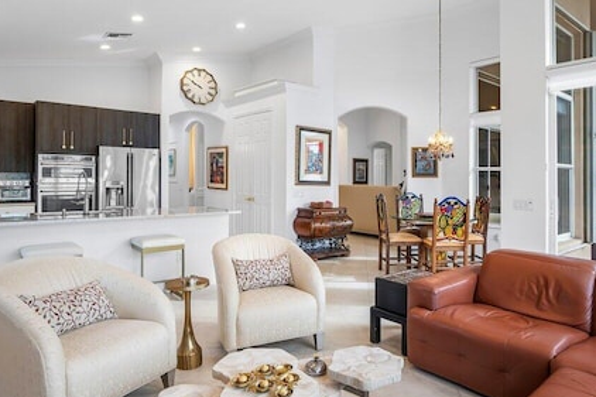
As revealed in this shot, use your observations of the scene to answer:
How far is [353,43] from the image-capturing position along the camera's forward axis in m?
7.05

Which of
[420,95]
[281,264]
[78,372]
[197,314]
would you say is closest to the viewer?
[78,372]

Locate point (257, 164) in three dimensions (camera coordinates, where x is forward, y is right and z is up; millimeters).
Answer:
(7452, -625, 574)

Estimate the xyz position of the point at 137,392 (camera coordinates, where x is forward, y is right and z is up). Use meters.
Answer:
(2.83, -0.92, -1.14)

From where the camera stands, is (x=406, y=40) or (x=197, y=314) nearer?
(x=197, y=314)

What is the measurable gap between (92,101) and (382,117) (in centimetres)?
712

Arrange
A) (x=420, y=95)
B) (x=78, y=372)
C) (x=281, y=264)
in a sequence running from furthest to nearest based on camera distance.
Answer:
(x=420, y=95) > (x=281, y=264) > (x=78, y=372)

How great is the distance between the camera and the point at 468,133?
236 inches

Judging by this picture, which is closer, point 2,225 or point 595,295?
point 595,295

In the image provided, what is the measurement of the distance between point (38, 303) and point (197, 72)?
6.28 m

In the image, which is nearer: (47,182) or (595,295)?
(595,295)

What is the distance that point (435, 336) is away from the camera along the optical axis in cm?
268

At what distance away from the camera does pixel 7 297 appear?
2337 mm

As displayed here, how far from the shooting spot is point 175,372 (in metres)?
3.00

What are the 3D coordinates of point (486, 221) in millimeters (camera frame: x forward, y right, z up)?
(4940, 2208, -262)

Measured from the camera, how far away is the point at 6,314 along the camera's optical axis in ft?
7.51

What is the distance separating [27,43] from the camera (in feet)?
23.2

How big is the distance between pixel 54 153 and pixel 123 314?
17.6 ft

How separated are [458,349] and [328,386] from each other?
0.92 meters

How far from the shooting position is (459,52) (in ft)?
19.9

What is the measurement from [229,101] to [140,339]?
19.4ft

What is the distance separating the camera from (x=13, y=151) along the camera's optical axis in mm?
7285

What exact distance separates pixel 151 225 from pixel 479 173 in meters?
4.28
